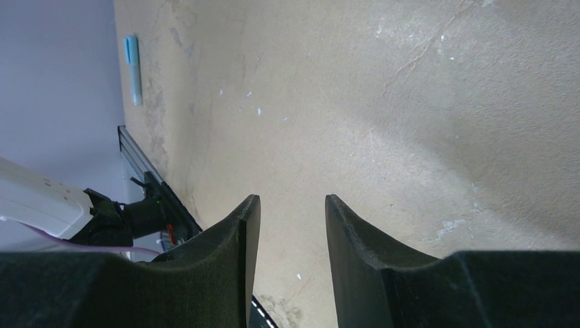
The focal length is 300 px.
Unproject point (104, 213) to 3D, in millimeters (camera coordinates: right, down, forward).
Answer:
(-290, 68, 447)

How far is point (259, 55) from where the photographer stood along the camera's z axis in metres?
0.264

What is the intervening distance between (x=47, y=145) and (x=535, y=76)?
0.798 meters

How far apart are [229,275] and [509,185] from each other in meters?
0.140

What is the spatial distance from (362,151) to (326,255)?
10.1 centimetres

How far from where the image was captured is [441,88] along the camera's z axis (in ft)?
0.518

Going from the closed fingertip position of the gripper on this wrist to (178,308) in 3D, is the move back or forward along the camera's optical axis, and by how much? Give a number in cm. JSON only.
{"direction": "back", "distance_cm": 9.6}

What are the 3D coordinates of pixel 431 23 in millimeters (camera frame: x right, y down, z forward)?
(71, -76, 154)

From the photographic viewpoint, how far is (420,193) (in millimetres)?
179

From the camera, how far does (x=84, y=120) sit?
63.8cm

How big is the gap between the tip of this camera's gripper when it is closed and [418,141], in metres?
0.084

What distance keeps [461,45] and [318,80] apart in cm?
9.9

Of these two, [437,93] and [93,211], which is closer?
[437,93]

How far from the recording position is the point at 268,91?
266 mm

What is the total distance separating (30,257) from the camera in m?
0.034

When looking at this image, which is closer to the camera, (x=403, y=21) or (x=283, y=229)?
(x=403, y=21)

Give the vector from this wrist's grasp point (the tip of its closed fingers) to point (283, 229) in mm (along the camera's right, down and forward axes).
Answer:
(-10, 45, 145)

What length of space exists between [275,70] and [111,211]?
1.236 ft

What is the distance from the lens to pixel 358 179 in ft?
0.696

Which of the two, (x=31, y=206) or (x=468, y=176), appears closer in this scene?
(x=468, y=176)

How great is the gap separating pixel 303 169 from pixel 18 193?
36.1 cm

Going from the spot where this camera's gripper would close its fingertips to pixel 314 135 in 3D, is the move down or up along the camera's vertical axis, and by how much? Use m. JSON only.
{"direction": "up", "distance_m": 0.042}

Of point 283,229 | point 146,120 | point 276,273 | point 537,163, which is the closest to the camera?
point 537,163

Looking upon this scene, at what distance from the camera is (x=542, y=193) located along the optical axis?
0.442 ft

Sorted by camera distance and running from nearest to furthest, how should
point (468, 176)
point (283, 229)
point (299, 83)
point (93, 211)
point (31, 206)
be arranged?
point (468, 176)
point (299, 83)
point (283, 229)
point (31, 206)
point (93, 211)

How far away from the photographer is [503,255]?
0.034m

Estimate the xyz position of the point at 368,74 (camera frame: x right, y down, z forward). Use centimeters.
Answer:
(4.7, -6.0, 18.8)
